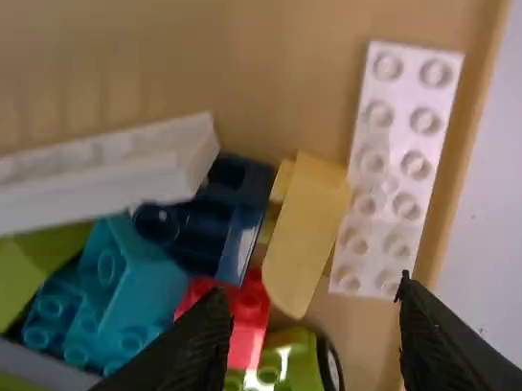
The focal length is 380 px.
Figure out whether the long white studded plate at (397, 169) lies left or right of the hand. right
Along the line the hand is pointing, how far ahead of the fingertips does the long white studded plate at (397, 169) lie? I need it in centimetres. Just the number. 5.2
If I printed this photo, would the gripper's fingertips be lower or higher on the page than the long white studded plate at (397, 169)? Lower
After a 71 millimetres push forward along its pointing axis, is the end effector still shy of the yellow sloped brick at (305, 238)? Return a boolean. False
